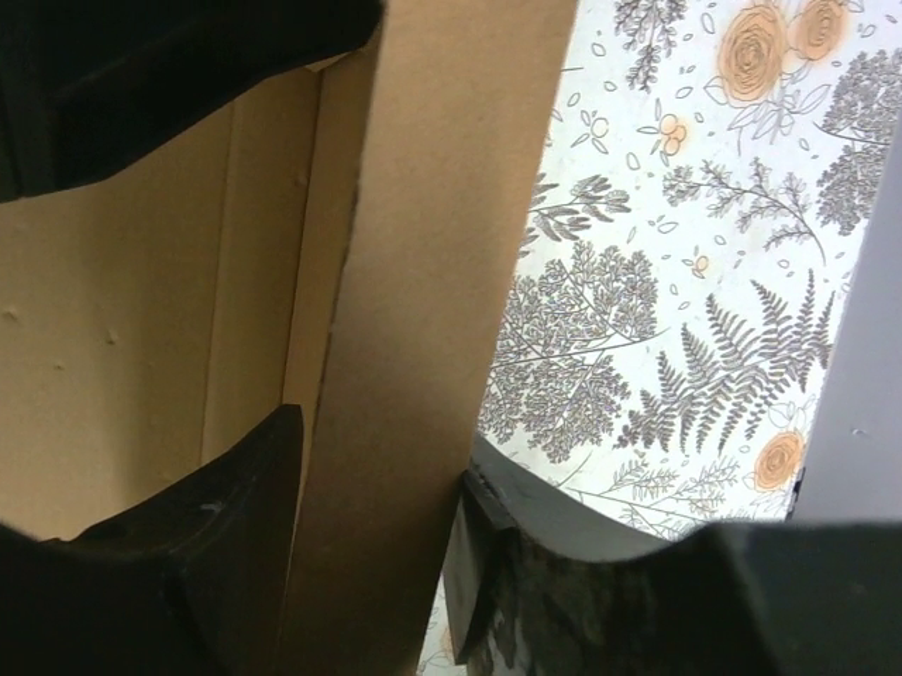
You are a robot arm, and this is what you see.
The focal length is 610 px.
the box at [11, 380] along-axis offset from fingertips (centimetres):
3.3
lateral gap from the fingertips to the box (centimetres; positive means left):
11.3
